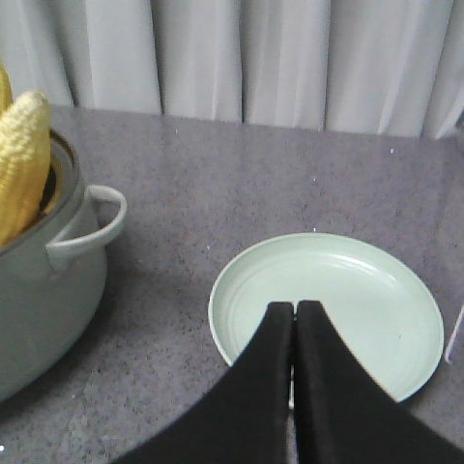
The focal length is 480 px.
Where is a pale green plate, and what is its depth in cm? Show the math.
Location: (384, 311)
Edge pixels: (214, 284), (443, 334)
Apparent size = sqrt((443 - 214)**2 + (334 - 284)**2) = 234 px
Real size ~ 20.1 cm
Depth = focal length * real size / apparent size = 480 * 20.1 / 234 = 41.2 cm
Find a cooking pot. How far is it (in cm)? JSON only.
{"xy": [46, 277], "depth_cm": 32.0}
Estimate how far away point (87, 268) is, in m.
0.365
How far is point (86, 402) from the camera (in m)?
0.361
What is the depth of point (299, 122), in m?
0.758
